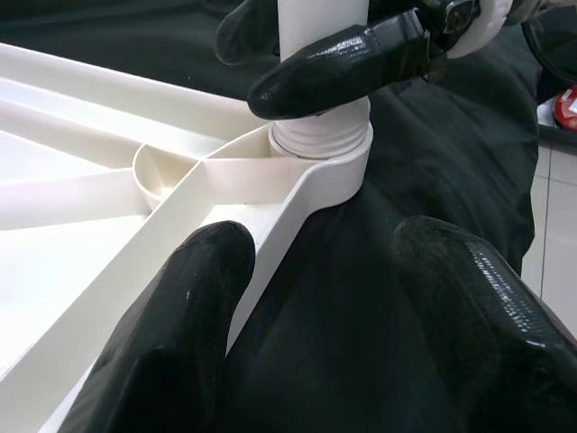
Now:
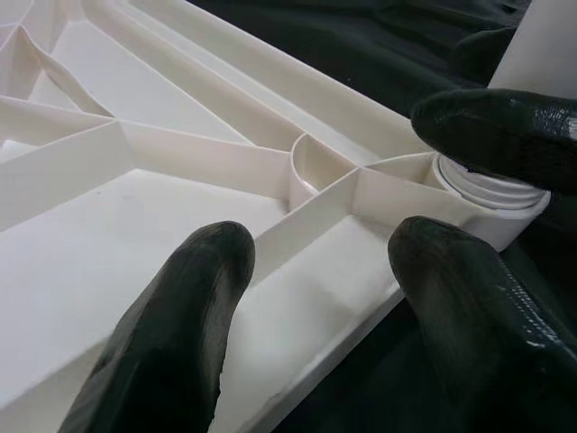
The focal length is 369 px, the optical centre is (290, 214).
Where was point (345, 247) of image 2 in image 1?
hidden
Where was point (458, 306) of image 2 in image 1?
on the gripper
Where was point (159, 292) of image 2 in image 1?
on the gripper
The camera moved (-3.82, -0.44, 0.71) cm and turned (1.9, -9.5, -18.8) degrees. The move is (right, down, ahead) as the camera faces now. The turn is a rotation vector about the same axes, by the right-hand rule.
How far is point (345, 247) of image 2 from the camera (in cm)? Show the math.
In image 1: hidden, so can't triangulate
Depth ≈ 15.7 cm
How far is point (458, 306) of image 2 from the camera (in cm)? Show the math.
In image 1: it moves with the camera, so can't triangulate
Depth ≈ 6.6 cm
